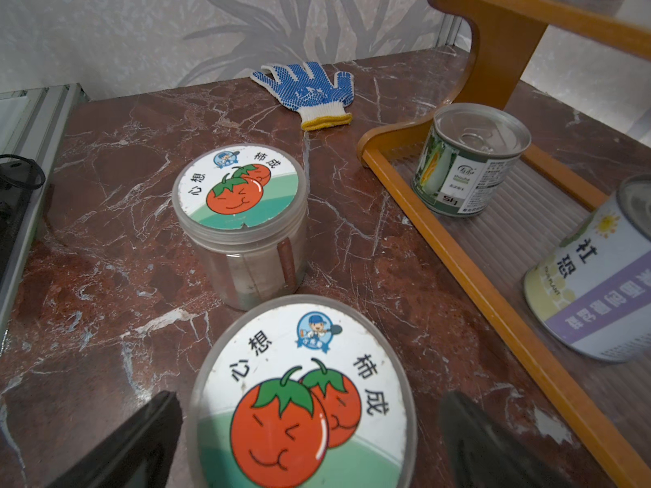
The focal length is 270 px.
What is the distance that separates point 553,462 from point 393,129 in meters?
0.276

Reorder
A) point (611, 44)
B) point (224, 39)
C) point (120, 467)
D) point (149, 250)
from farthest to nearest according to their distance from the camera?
point (224, 39), point (149, 250), point (611, 44), point (120, 467)

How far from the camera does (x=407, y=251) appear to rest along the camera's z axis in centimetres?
25.6

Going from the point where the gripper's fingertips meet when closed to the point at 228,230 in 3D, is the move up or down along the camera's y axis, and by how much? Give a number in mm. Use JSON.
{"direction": "up", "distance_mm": 58}

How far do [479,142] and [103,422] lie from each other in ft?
1.060

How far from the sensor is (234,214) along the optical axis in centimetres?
15.5

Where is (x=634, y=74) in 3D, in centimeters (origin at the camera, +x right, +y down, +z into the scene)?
(41.9, -21.4, 40.2)

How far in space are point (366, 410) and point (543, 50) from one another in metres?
0.630

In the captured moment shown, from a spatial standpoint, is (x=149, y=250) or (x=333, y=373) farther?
(x=149, y=250)

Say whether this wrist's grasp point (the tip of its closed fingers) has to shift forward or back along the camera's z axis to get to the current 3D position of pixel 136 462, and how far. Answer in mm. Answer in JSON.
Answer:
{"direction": "back", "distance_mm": 26}

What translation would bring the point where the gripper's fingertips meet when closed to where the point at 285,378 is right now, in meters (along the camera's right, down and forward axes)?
(-0.010, -0.003, 0.010)

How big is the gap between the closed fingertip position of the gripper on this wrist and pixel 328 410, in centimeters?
0.9

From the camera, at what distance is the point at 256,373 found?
0.345 feet

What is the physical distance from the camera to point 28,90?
406 millimetres

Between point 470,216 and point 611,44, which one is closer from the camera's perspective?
point 611,44

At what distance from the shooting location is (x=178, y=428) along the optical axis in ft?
0.298

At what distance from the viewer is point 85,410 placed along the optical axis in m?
0.165

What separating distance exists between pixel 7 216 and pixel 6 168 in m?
0.085

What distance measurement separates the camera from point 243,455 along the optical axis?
0.090 metres

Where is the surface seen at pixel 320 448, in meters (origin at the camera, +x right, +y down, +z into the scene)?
(-0.002, 0.065, 0.093)

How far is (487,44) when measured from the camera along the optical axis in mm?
269

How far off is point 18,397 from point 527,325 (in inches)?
13.77

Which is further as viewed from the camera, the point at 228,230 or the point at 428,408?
the point at 428,408

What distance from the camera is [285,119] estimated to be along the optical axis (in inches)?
15.18

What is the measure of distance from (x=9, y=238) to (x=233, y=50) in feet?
1.415

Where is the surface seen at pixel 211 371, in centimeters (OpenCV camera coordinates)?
(-4.5, 4.6, 10.4)

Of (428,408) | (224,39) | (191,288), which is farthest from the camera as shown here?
(224,39)
